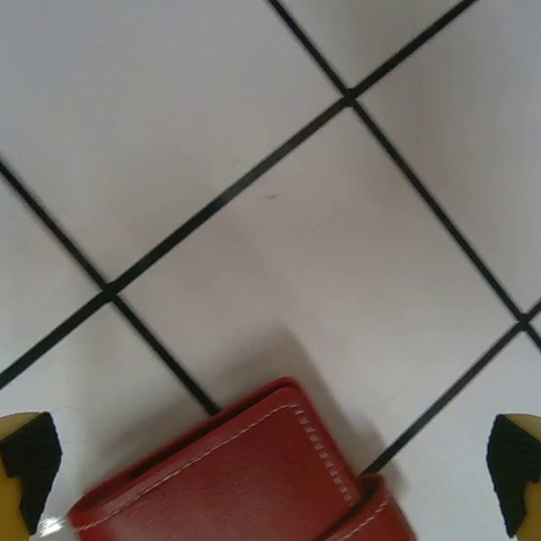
1. Vertically, in the tool's frame, how far is it from the tool tip's line to the case at [246, 473]? A rough figure will do.
Down: 0.03m.
